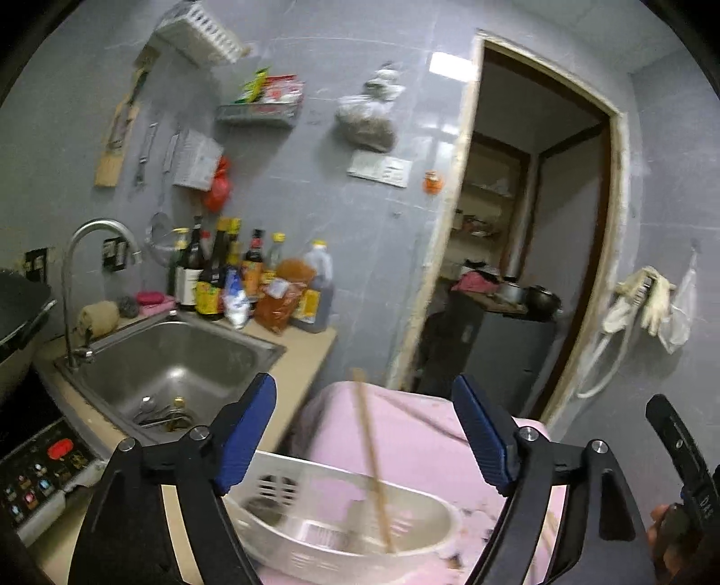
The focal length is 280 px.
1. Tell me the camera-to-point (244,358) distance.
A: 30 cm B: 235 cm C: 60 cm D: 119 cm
C
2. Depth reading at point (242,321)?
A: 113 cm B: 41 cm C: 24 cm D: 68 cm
D
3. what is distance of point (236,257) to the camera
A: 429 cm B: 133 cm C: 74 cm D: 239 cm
C
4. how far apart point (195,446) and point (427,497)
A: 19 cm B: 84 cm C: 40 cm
A
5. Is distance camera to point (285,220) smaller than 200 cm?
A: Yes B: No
A
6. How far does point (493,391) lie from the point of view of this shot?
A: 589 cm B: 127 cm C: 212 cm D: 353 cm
B
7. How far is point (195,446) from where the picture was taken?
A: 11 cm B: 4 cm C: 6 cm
C
